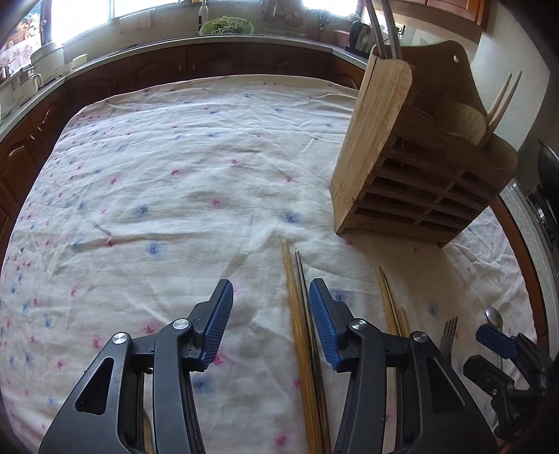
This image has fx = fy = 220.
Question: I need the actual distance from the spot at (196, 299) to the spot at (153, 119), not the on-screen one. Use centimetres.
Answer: Around 26.2 cm.

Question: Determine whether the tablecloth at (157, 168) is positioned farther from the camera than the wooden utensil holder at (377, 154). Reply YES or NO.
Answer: YES.

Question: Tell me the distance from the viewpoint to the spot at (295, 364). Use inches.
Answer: Around 4.4 in.

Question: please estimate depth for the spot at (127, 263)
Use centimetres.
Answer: Around 13.3 cm.

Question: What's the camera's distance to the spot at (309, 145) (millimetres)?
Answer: Around 242 mm.

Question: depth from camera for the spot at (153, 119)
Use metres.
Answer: Around 0.247 m.

